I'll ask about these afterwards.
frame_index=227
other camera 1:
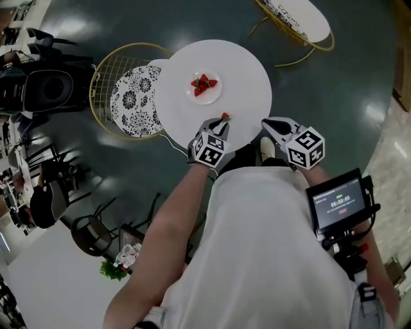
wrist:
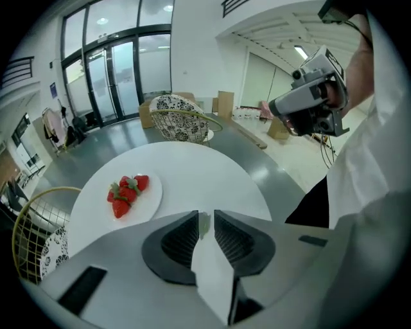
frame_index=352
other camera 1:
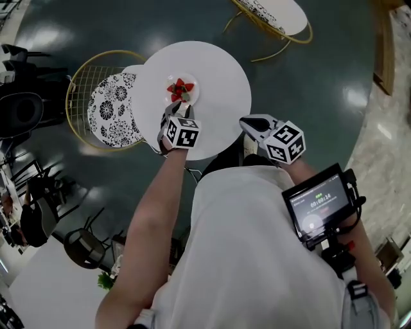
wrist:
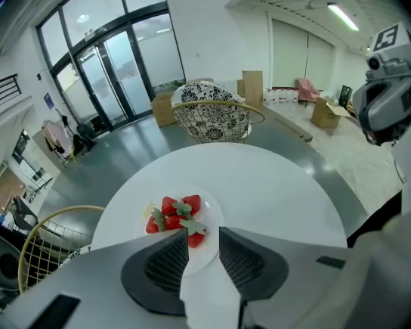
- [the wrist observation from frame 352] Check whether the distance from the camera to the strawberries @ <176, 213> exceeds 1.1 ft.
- No.
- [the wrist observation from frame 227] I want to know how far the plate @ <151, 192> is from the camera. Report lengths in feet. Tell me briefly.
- About 0.6 ft.
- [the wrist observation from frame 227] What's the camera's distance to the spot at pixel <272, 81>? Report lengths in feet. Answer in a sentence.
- It's about 9.3 ft away.
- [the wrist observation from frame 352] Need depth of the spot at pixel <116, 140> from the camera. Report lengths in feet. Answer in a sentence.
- It's roughly 7.6 ft from the lens.
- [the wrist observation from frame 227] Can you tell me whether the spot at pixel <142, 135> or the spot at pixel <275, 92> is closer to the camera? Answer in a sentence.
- The spot at pixel <142, 135> is in front.
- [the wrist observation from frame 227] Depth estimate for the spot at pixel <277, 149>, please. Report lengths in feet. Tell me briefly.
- About 6.9 ft.
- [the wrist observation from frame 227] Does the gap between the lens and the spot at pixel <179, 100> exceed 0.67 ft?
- Yes.
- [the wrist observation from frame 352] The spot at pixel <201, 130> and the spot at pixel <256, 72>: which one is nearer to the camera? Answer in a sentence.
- That's the spot at pixel <201, 130>.
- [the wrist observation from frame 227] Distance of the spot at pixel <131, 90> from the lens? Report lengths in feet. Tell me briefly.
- Roughly 6.5 ft from the viewpoint.
